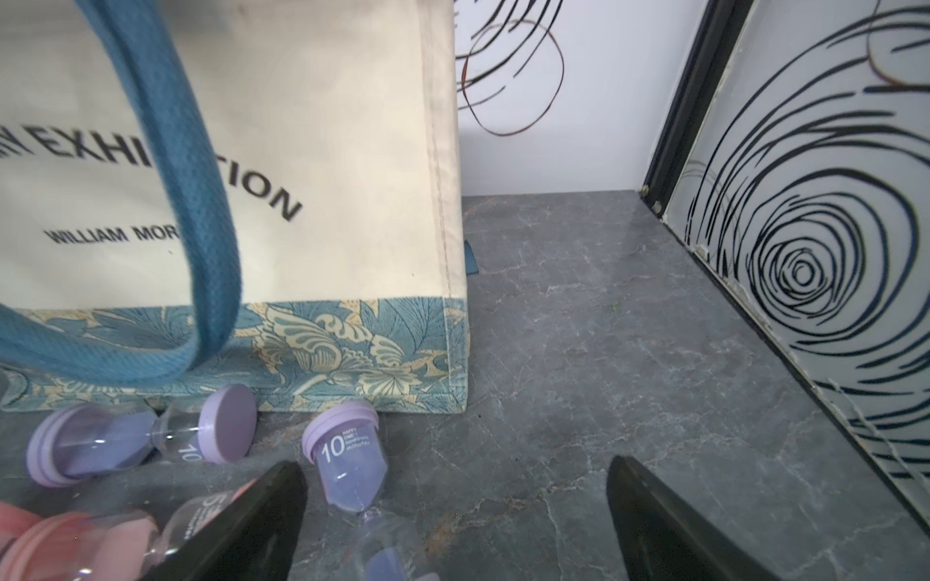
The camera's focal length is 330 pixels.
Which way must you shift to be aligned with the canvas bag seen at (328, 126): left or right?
left

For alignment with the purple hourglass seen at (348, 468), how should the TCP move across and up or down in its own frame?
left 5.7 centimetres; down 6.6 centimetres

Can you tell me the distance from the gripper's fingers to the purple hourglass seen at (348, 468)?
about 10.0 centimetres

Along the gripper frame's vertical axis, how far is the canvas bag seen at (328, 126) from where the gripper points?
up 8.4 centimetres

